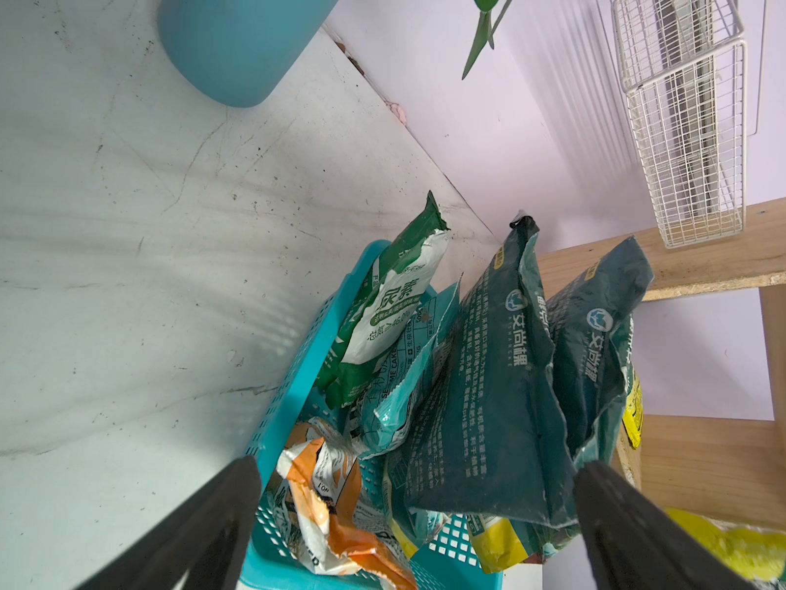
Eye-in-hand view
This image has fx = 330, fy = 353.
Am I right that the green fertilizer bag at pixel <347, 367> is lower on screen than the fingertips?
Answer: no
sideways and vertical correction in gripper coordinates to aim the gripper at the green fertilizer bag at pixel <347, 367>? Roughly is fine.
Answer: 6 centimetres to the left / 9 centimetres down
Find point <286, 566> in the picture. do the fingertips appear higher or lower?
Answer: higher
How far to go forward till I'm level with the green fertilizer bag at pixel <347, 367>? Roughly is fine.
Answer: 16 centimetres
